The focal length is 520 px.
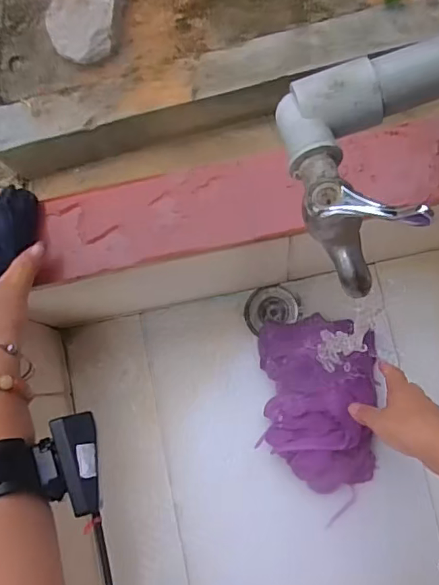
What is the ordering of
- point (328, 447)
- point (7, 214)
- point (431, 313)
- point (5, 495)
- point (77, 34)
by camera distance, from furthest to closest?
point (77, 34) → point (431, 313) → point (328, 447) → point (7, 214) → point (5, 495)

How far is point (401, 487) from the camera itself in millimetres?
583

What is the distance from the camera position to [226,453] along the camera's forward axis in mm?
621

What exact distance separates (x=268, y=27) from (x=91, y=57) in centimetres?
46.7

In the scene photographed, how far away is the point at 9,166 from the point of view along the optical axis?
5.078 feet

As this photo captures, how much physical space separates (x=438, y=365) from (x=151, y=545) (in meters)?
0.41

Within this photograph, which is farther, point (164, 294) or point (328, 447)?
point (164, 294)

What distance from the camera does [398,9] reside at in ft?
4.46

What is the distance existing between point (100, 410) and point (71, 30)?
1.16m

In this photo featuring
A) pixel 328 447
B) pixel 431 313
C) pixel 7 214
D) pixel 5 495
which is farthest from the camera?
pixel 431 313

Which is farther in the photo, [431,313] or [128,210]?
[431,313]

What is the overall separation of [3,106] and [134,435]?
1.18m

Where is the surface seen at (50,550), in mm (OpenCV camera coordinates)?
(-107, 166, 332)

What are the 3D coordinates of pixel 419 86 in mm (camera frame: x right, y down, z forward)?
(112, -114, 293)

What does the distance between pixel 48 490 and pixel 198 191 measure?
0.945 feet

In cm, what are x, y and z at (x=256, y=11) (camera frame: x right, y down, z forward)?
(10.2, -73.3, 142.4)

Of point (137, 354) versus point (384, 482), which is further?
point (137, 354)

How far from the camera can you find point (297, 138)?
11.85 inches

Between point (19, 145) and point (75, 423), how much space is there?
4.129ft

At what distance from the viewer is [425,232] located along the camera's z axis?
637 mm

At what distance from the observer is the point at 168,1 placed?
145.7 cm

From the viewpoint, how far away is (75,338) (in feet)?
2.20

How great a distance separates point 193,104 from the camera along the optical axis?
140.1 centimetres
